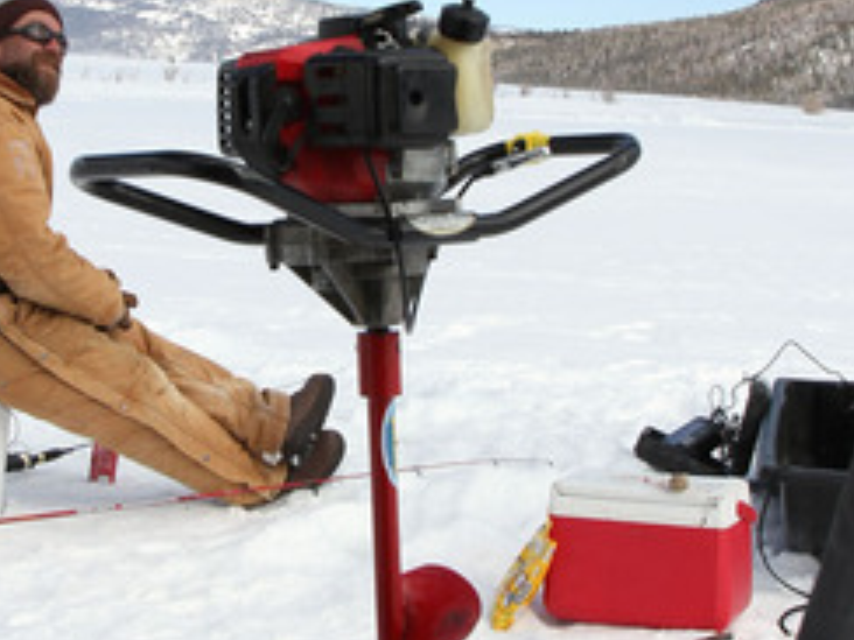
<question>What's the red cooler's width? Report lengths in meters. Digits only.</question>
<answer>0.33</answer>
<question>What length does the white cooler lid have? Report lengths in meters. Digits only.</question>
<answer>0.33</answer>
<question>How far is the white cooler lid from where the picture was taken? Report lengths in meters. Digits only.</question>
<answer>3.29</answer>
